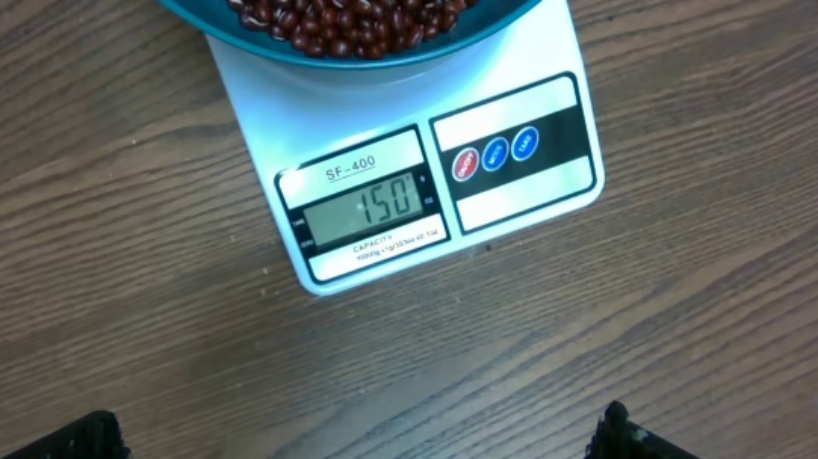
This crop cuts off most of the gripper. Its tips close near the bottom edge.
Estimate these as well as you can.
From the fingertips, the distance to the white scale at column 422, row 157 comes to 154 mm.
